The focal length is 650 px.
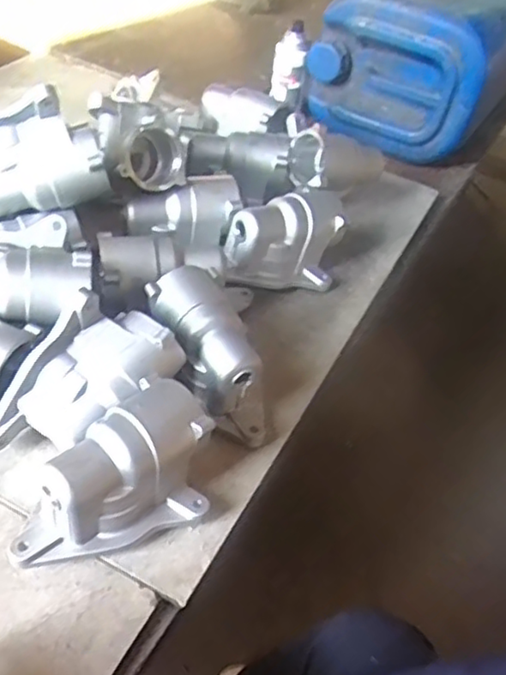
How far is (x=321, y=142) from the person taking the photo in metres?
0.868

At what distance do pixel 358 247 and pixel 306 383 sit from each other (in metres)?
0.278

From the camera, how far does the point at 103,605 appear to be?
0.508 m

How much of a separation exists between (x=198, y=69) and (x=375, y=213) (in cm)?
56.3

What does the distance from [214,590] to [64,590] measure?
1.639ft

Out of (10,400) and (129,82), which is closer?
(10,400)

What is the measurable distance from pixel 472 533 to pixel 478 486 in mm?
79

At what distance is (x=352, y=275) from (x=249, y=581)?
1.657 feet

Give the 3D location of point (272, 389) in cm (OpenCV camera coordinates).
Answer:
(2.1, 5.7, 70.2)

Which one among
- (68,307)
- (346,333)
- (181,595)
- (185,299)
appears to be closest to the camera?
(181,595)

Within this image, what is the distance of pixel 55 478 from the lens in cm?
49.1

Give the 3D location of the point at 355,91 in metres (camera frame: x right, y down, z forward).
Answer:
(0.169, -0.406, 1.120)

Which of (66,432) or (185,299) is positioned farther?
(185,299)

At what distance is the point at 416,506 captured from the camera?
3.739 feet

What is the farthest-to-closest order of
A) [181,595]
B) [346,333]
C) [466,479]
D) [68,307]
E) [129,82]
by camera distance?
[466,479]
[129,82]
[346,333]
[68,307]
[181,595]

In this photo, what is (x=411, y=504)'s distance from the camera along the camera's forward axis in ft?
3.767

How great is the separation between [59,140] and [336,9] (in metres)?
0.600

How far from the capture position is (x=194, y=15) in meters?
1.361

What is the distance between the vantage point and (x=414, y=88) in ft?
3.441

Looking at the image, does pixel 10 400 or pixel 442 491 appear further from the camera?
pixel 442 491

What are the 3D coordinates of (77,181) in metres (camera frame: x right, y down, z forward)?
(-0.182, -0.161, 0.685)

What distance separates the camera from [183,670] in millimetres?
894

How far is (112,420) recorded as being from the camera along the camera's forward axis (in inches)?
20.67
